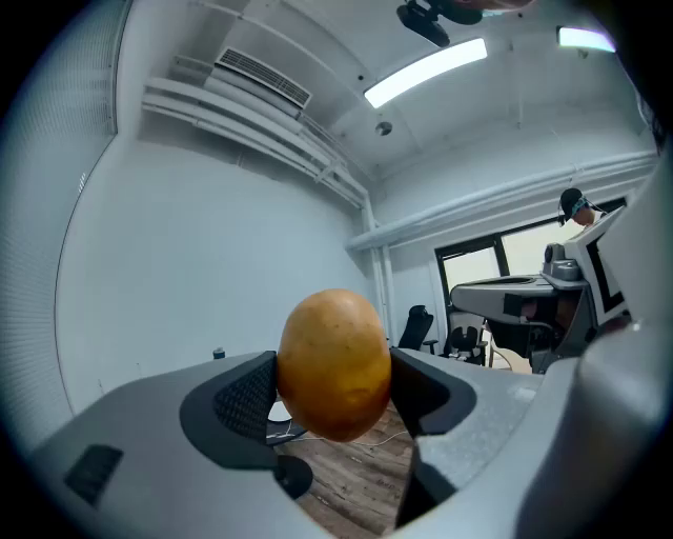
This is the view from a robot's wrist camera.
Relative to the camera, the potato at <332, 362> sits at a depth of 6 centimetres.
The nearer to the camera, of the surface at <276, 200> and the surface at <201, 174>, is the surface at <201, 174>.
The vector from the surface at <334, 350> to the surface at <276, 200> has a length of 188 centimetres.
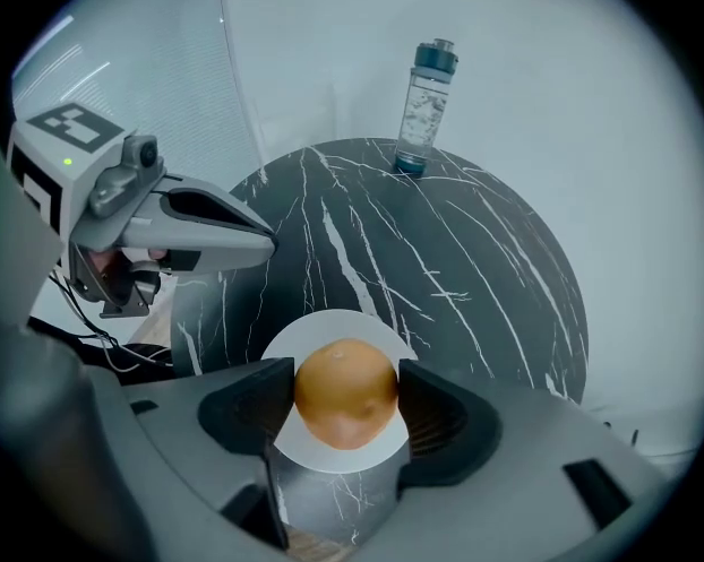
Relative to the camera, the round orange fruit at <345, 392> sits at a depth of 7 centimetres.
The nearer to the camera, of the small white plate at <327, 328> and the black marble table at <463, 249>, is the small white plate.
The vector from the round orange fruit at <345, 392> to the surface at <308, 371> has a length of 2 centimetres.
